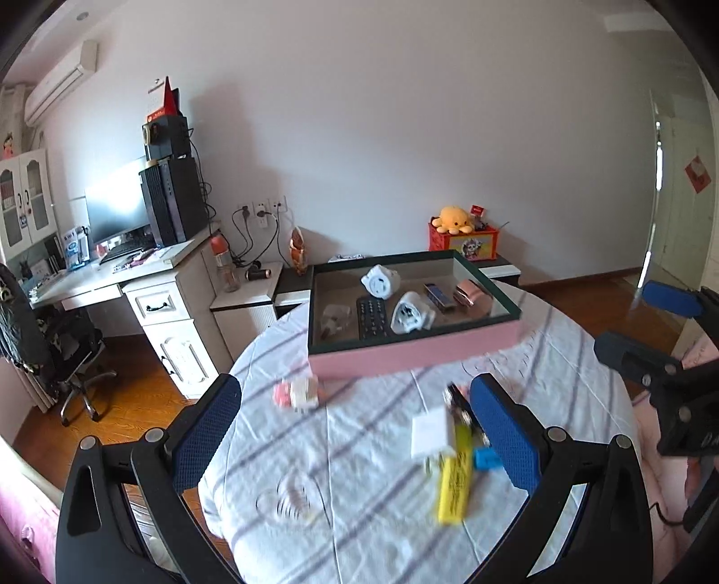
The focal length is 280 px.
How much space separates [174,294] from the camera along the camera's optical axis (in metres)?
0.877

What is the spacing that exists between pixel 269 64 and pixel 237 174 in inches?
23.50

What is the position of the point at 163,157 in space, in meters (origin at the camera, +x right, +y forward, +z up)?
(-0.803, 0.859, 0.585)

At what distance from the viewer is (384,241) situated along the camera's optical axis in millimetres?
1443

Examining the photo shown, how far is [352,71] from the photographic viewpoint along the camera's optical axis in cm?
101.1

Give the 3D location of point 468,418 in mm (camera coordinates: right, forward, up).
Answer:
(112, 233, -120)

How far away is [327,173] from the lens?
4.096 feet

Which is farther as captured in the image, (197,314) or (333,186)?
(333,186)

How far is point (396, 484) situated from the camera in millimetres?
203

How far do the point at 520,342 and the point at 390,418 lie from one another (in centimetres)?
22.1

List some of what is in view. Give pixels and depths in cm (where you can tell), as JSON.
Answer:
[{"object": "office chair", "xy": [67, 346]}, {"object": "black remote", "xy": [372, 316], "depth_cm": 40.8}, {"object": "desk", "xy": [135, 274], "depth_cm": 82.3}, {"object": "white adapter", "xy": [409, 312], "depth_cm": 39.2}]

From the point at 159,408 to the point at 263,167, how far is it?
1.348 m

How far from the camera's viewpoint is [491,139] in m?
1.207

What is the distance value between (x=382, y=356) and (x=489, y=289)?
20.9 cm

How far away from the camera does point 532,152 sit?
1.243 m

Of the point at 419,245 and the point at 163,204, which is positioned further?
the point at 419,245

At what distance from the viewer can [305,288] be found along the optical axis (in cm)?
122.6

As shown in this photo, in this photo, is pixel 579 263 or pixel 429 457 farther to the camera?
pixel 579 263
